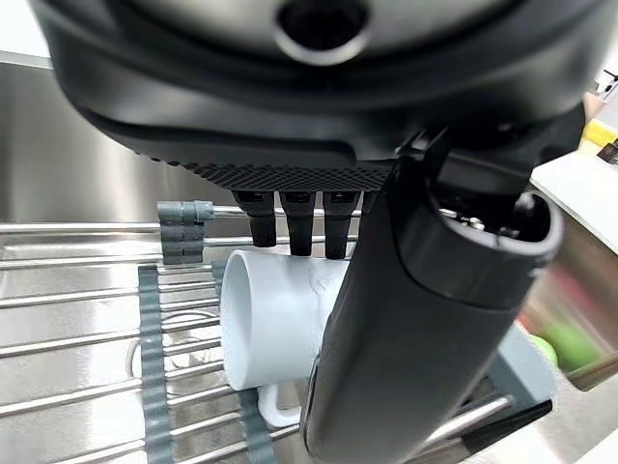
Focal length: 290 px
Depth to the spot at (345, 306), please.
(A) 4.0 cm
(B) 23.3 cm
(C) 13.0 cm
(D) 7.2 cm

D

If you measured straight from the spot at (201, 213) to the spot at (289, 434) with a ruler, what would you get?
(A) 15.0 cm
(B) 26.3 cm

A

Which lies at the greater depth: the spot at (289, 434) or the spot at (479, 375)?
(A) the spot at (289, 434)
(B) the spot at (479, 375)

A

